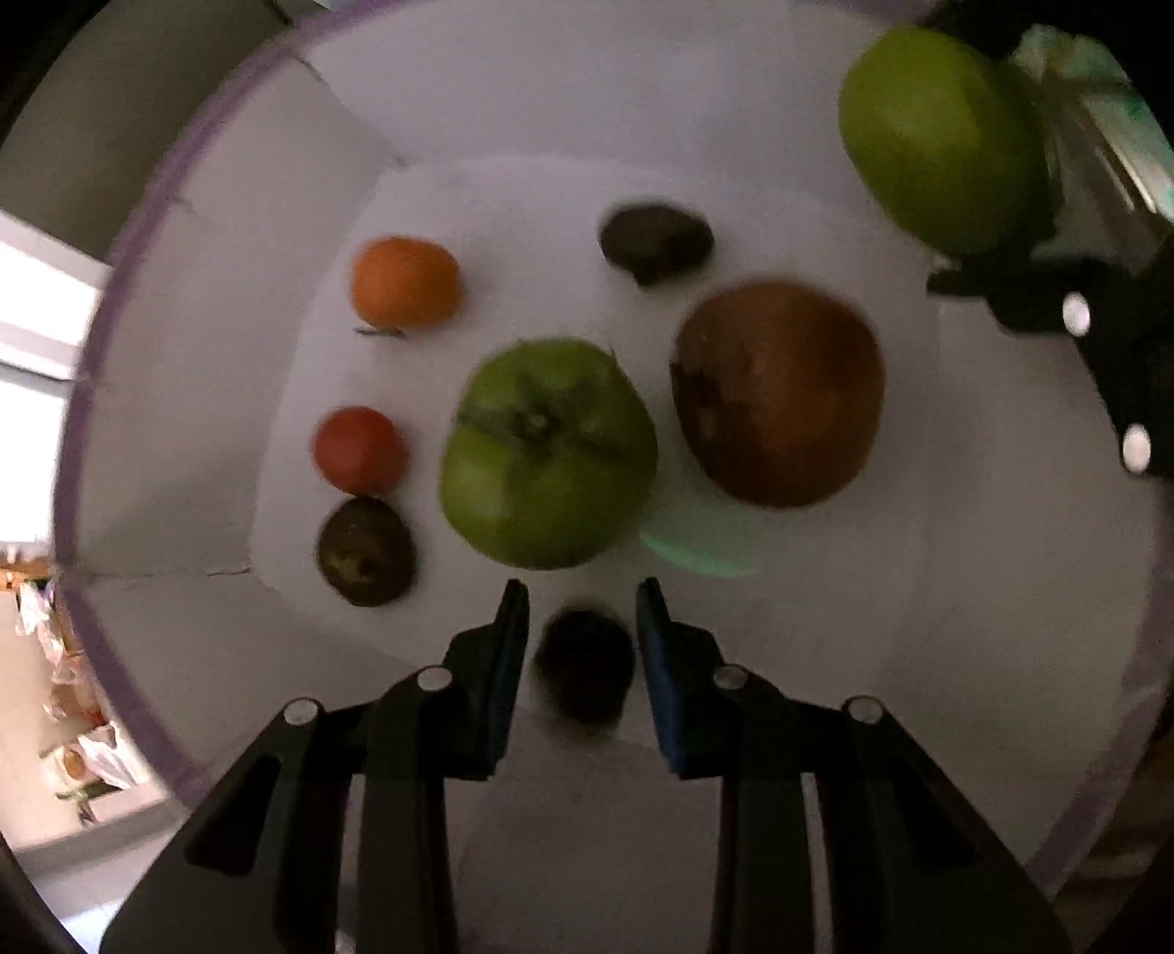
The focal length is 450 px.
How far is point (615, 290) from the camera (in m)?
0.16
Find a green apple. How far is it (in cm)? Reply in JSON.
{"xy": [547, 452], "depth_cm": 9.9}
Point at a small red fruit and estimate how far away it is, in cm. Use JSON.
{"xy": [360, 450], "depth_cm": 14.4}
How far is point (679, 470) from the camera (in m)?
0.15
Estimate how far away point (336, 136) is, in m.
0.15
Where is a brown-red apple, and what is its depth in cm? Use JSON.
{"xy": [778, 393], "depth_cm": 9.6}
